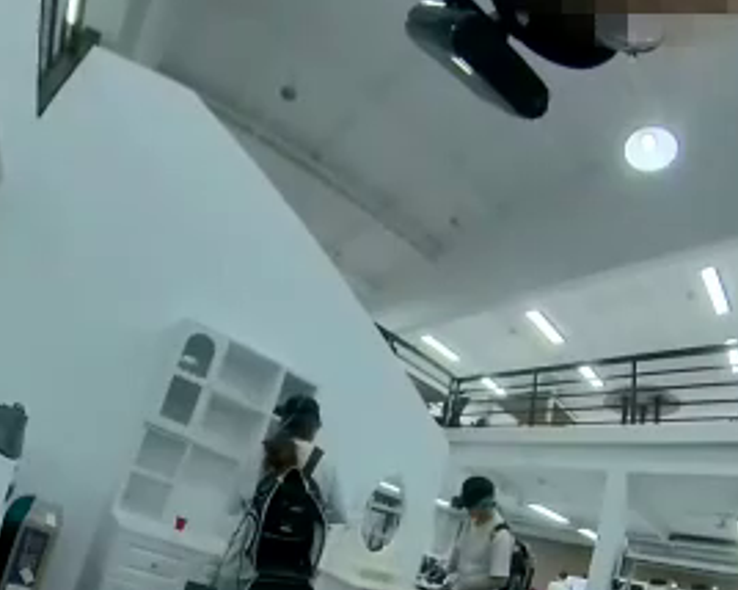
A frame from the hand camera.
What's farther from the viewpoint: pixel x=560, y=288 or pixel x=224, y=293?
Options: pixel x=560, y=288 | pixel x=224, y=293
pixel x=560, y=288

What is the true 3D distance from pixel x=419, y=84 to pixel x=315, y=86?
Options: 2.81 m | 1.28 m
1.28 m

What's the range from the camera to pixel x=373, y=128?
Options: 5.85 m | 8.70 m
5.85 m

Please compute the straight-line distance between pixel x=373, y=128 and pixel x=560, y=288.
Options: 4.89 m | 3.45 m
3.45 m

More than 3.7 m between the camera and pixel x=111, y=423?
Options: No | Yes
No

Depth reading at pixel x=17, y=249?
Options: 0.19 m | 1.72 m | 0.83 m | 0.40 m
1.72 m

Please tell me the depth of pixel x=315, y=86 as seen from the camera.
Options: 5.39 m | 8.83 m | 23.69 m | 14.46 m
5.39 m

